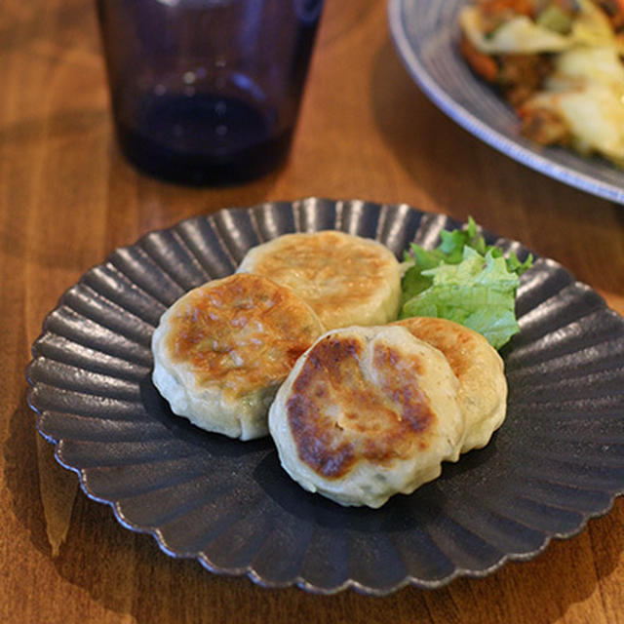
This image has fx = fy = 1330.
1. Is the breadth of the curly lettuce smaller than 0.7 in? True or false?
False.
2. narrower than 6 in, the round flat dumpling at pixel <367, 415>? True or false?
True.
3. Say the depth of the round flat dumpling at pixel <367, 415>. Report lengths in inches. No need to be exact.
17 in.
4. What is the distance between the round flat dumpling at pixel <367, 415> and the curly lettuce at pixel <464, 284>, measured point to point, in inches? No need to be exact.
4 in.
